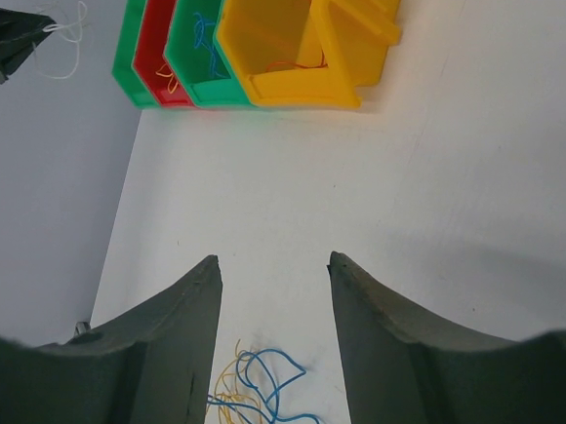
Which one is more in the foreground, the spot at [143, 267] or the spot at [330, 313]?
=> Closer: the spot at [330, 313]
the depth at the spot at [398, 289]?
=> I'd estimate 23.4 centimetres.
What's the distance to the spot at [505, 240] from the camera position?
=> Depth: 19.3 centimetres.
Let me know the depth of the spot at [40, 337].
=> Close to 73.5 centimetres.
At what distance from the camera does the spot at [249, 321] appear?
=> 34.2 centimetres, roughly.
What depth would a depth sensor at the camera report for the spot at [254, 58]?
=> 32.0 centimetres from the camera.
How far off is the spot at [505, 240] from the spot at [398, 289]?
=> They're about 6.7 centimetres apart.
